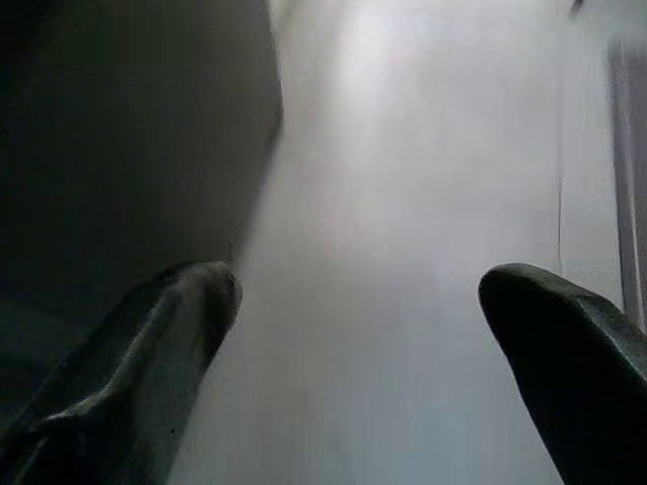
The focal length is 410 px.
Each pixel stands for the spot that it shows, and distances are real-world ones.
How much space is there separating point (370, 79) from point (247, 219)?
442 mm

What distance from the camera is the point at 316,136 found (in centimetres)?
88.6

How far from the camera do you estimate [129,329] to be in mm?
65

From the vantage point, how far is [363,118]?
2.953ft

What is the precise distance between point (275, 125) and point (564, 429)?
2.916ft

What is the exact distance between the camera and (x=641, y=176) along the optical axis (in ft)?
2.748

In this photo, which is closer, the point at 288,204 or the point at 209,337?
the point at 209,337

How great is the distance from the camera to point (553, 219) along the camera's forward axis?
806 mm

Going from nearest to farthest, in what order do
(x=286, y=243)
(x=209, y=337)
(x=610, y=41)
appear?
(x=209, y=337) < (x=286, y=243) < (x=610, y=41)

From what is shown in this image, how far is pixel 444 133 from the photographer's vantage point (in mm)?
880

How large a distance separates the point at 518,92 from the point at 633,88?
0.262 m

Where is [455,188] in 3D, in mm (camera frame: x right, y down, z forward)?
(270, -106, 833)

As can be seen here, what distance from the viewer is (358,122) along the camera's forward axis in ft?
2.943

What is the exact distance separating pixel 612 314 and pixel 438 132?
86.9 centimetres

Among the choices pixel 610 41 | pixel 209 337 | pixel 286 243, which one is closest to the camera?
pixel 209 337

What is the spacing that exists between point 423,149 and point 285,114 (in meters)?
0.313

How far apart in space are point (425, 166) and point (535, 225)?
0.247m

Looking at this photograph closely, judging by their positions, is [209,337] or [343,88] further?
[343,88]

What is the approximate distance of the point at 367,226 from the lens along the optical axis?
0.810m

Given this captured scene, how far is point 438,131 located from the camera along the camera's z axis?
0.882 meters

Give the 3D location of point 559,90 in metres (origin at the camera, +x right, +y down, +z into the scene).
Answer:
(0.539, -0.343, 0.922)

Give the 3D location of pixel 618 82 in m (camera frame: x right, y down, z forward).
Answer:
(0.676, -0.363, 0.928)
